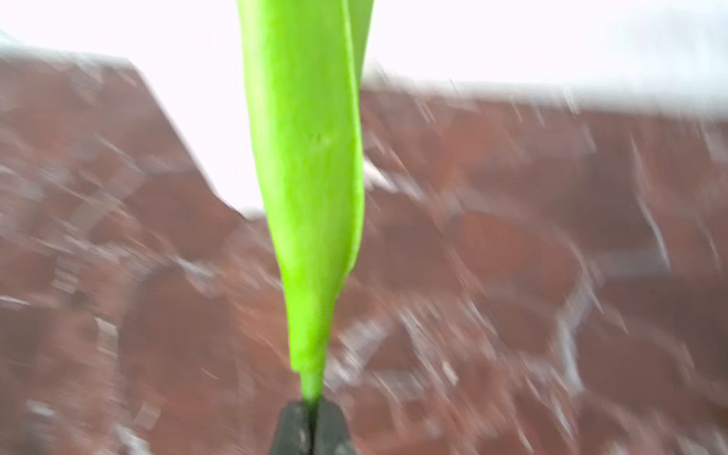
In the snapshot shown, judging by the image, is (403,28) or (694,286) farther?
(403,28)

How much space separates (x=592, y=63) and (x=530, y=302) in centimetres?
22.1

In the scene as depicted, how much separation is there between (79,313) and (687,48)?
21.75 inches

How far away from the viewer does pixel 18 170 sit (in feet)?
1.583

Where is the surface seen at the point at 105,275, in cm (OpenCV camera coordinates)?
(-23.6, 4.0, 40.3)

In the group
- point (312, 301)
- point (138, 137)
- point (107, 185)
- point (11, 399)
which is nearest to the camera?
point (312, 301)

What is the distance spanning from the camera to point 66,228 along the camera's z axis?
1.425 ft

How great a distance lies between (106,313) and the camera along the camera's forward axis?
0.385 metres

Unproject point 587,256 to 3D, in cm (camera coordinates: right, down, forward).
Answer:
(16.0, 1.6, 36.9)

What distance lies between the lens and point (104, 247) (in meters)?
0.418

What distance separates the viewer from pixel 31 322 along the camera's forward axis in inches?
15.23

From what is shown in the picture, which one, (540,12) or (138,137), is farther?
(138,137)

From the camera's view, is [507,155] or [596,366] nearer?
[596,366]

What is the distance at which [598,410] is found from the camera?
1.050ft

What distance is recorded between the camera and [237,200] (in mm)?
406

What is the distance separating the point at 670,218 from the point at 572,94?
0.136m

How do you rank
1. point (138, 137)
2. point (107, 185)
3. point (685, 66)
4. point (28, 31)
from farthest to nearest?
1. point (28, 31)
2. point (138, 137)
3. point (107, 185)
4. point (685, 66)

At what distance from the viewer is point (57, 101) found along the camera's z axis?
1.767ft

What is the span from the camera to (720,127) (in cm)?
41.4

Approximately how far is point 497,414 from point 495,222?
134mm

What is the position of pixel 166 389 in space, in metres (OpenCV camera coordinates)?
(-0.150, 0.112, 0.349)

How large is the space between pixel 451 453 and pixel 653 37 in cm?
34.5

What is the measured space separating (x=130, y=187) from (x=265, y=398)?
0.252m
